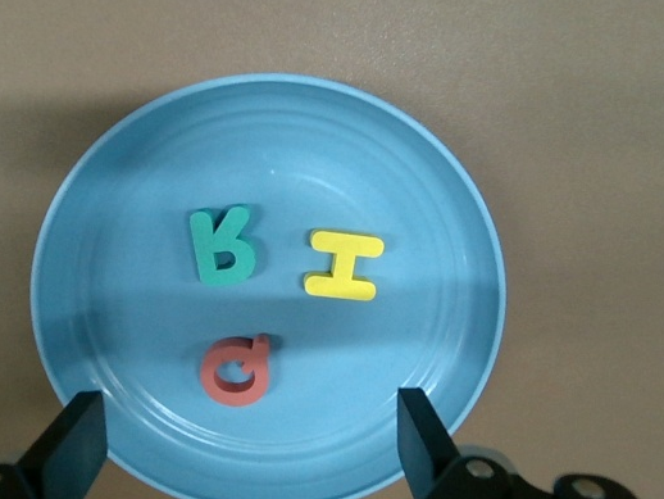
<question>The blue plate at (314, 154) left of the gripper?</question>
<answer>No</answer>
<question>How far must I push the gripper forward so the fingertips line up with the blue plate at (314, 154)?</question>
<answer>Roughly 55 mm</answer>
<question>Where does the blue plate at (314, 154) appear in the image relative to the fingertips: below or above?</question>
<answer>Above</answer>
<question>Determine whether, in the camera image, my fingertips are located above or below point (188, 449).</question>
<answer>Above</answer>
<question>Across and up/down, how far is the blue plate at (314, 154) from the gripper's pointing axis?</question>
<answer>Right 24 mm / up 79 mm</answer>
